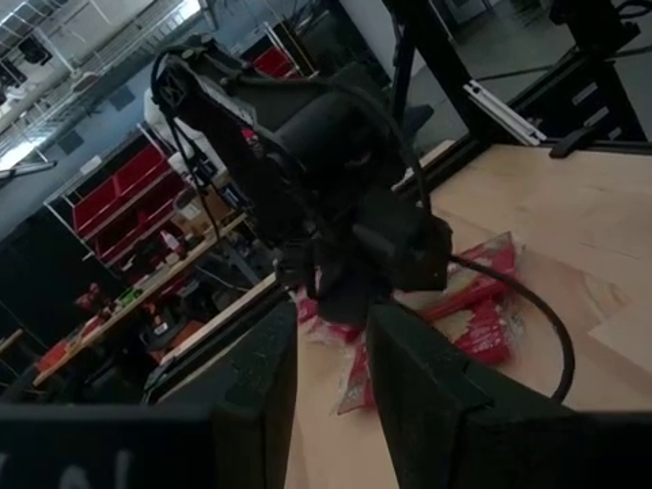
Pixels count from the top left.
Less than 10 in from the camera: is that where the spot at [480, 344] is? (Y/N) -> N
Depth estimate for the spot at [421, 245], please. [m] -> 0.337 m
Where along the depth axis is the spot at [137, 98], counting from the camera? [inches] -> 183.7 in
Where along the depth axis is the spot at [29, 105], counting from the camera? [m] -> 4.187 m
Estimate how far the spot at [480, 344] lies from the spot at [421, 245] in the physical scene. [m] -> 0.108 m
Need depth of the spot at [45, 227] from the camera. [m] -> 3.925 m
